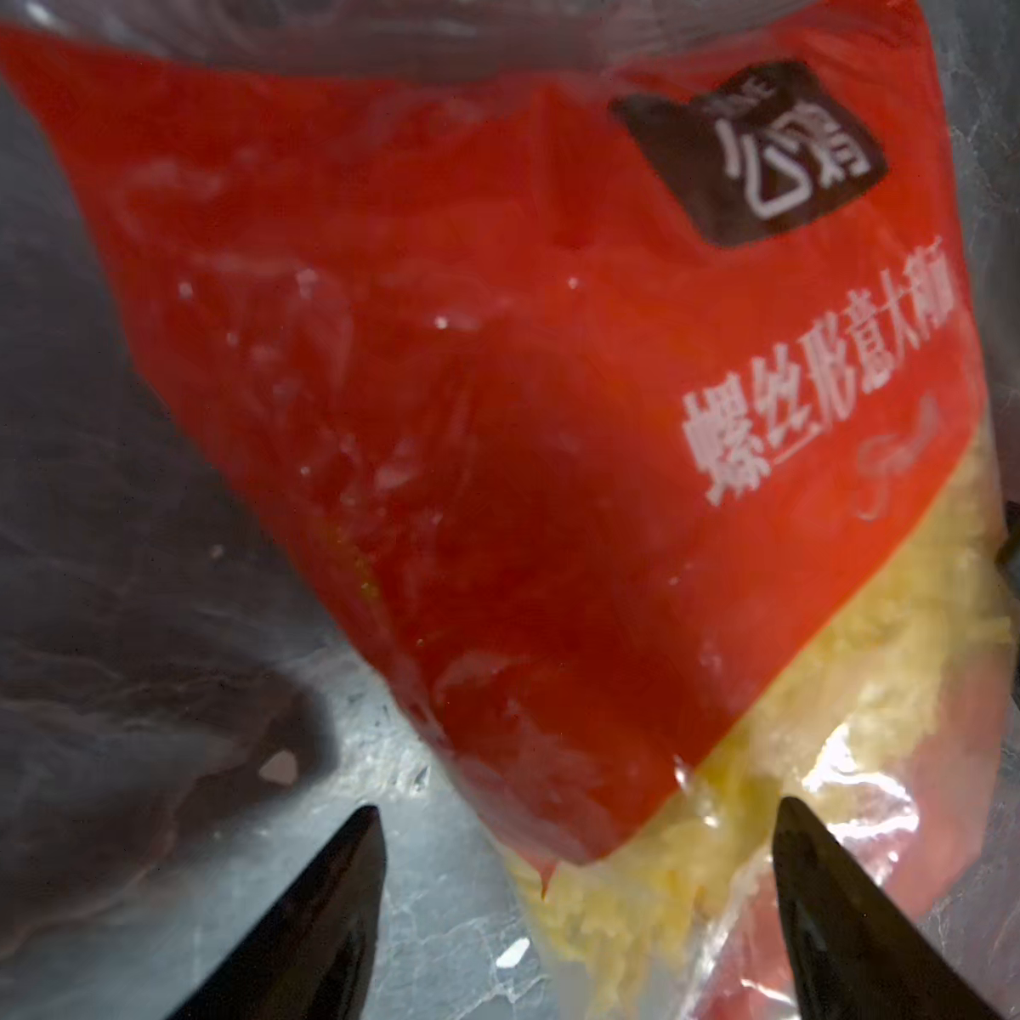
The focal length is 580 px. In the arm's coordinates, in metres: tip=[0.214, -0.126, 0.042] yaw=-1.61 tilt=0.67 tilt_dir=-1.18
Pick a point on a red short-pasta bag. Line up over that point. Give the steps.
Red short-pasta bag: at (554, 334)
Spot straight below the gripper: (472, 730)
Offset right in the image ≈ -0.008 m, after correcting for the viewing angle (in raw pixels, the point is right of the landing spot)
Offset up in the image ≈ 0.074 m
Image right, in the arm's axes = (cos(yaw), sin(yaw)) = (cos(-1.61), sin(-1.61)) = (-0.039, -0.999)
Image up, in the arm's axes = (-sin(yaw), cos(yaw)) = (0.999, -0.039)
Move = offset right × image right + offset up × image up = -0.008 × (-0.039, -0.999) + 0.074 × (0.999, -0.039) = (0.074, 0.005) m
Target = tip + move = (0.214, -0.126) + (0.074, 0.005) = (0.288, -0.121) m
Distance to move = √(0.074² + 0.005²) = 0.074 m
Lined up before the move (within 0.02 m)? 0.074 ≥ 0.02, so no
